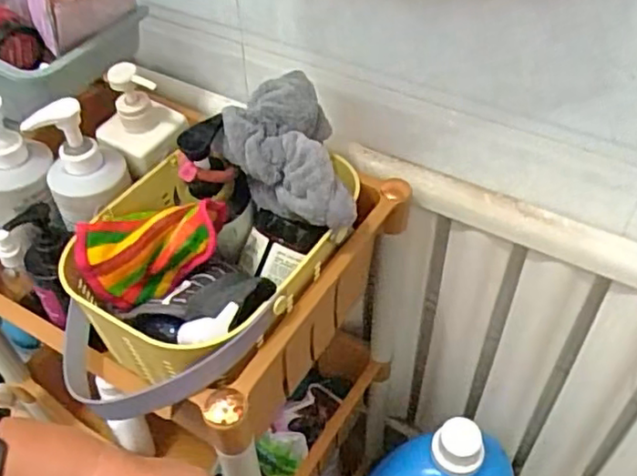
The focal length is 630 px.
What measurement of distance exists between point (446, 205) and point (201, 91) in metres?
0.341

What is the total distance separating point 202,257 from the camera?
543 mm

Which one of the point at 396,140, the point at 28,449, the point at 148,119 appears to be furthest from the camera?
the point at 396,140

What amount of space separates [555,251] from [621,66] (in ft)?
0.602

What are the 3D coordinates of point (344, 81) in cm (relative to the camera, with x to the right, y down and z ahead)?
(2.8, -17.3, 69.6)

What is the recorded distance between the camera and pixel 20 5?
2.088 ft

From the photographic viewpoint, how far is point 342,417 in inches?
31.77

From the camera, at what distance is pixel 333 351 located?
2.845 ft

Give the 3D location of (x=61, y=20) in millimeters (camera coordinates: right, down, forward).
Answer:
(-244, -206, 595)

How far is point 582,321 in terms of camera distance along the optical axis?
689 millimetres

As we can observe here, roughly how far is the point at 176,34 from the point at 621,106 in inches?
20.33

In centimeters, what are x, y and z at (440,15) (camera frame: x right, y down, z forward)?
(10.7, -19.7, 55.6)

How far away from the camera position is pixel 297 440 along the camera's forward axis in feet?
2.828

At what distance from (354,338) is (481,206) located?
0.291 meters

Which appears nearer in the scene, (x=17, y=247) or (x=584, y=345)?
(x=17, y=247)

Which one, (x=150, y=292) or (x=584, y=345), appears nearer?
(x=150, y=292)

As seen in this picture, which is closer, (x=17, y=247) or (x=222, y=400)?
(x=222, y=400)

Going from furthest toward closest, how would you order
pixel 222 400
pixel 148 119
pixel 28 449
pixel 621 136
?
pixel 148 119 → pixel 621 136 → pixel 222 400 → pixel 28 449

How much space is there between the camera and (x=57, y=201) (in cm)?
60.8

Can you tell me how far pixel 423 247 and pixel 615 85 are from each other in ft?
0.843

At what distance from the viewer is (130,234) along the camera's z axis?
21.46 inches

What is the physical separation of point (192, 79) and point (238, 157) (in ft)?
0.974

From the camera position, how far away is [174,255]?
1.784 ft
